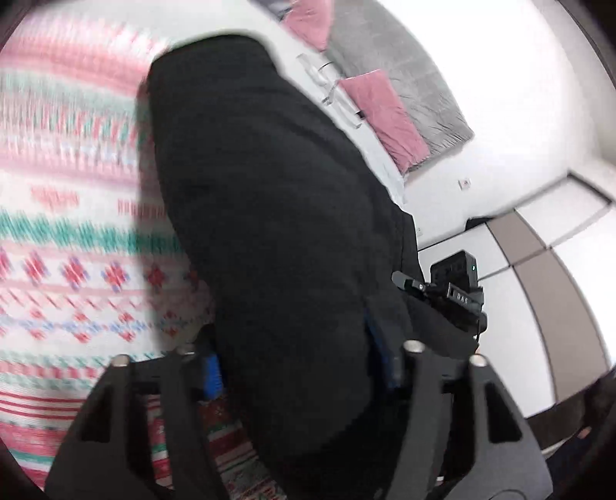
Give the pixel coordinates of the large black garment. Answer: x=270, y=215
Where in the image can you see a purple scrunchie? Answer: no purple scrunchie visible
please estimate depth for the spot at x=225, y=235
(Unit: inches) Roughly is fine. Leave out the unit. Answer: 4
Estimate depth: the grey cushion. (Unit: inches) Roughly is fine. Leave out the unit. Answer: 44
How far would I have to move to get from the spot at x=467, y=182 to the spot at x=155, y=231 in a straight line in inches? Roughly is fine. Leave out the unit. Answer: 83
